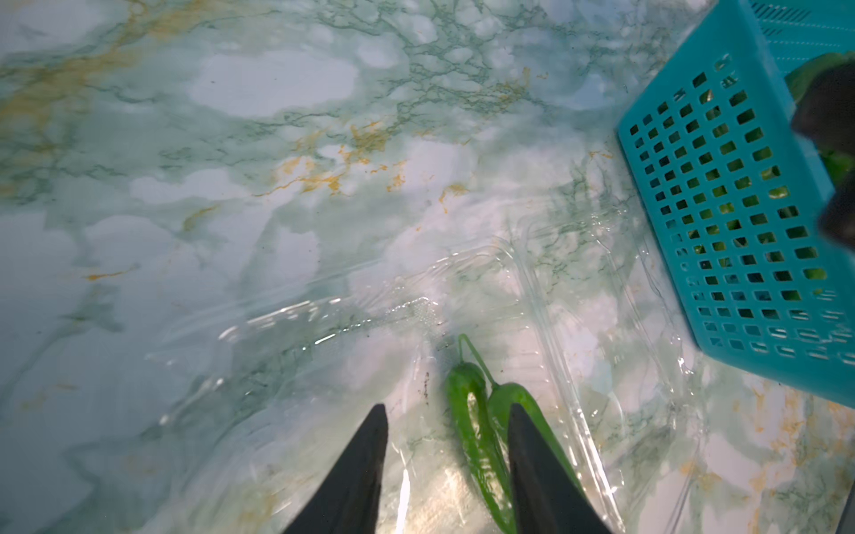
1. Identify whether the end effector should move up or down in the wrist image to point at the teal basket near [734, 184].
up
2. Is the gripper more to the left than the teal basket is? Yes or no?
yes
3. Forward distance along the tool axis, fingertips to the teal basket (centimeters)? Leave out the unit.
11.2
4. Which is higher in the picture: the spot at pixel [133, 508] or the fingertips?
the fingertips
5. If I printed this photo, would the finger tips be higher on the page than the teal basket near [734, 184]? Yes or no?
no
